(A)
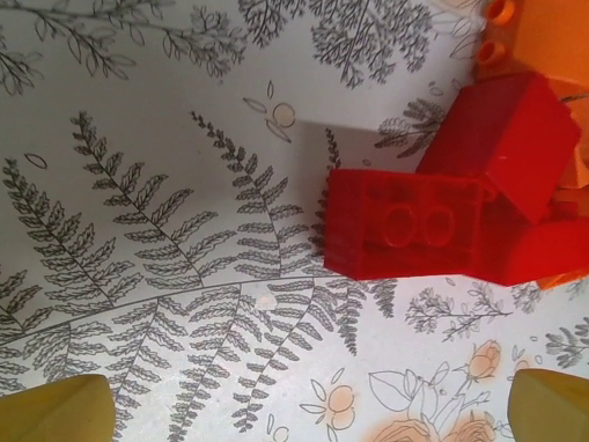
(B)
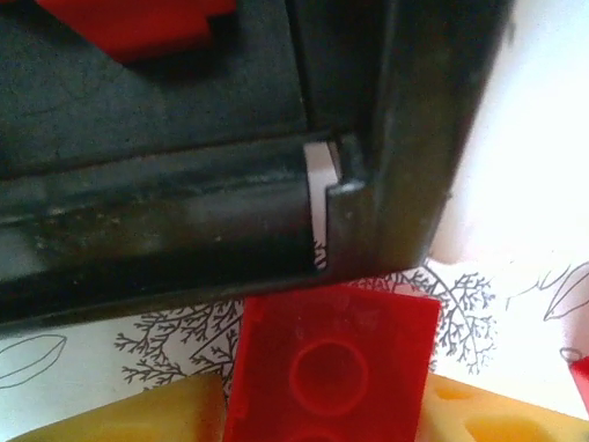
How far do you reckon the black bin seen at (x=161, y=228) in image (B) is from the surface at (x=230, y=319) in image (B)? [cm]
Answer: Just about 4.8 centimetres.
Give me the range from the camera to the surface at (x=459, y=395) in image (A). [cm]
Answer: Around 18.6 centimetres.
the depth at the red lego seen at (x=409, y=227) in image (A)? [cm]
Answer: Depth: 13.5 centimetres.
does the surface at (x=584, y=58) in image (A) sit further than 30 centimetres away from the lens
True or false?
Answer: False
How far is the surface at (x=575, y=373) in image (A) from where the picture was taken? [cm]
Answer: Depth: 22.2 centimetres.
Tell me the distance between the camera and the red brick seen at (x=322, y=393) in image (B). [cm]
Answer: The depth is 7.3 centimetres.
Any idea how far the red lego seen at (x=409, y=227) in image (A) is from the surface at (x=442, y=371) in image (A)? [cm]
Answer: Approximately 7.9 centimetres.
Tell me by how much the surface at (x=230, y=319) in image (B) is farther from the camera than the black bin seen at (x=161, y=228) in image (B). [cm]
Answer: Estimated 4.4 centimetres.
